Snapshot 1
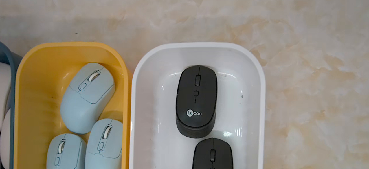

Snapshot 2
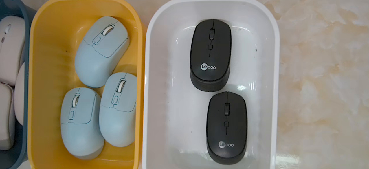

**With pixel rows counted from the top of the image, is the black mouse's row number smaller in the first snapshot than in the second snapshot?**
No.

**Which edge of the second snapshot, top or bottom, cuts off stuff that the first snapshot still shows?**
Top.

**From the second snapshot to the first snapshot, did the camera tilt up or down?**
Up.

